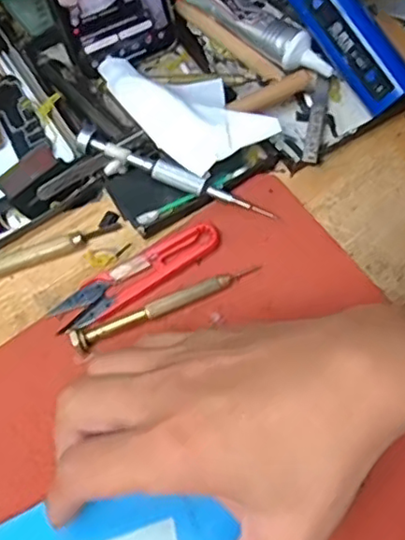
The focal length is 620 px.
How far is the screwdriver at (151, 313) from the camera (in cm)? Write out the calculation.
Edge pixels: (69, 341), (258, 269)
True span parallel to the image plane ≈ 11.1 cm
Span in the image = √((258 - 69)² + (341 - 269)²) = 202 px
Distance from the camera = focal length · true span / span in the image = 620 · 11.1 / 202 = 34.1 cm
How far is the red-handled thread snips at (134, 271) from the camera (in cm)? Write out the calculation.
Edge pixels: (58, 330), (219, 238)
True span parallel to the image plane ≈ 10.6 cm
Span in the image = √((219 - 58)² + (330 - 238)²) = 185 px
Distance from the camera = focal length · true span / span in the image = 620 · 10.6 / 185 = 35.5 cm
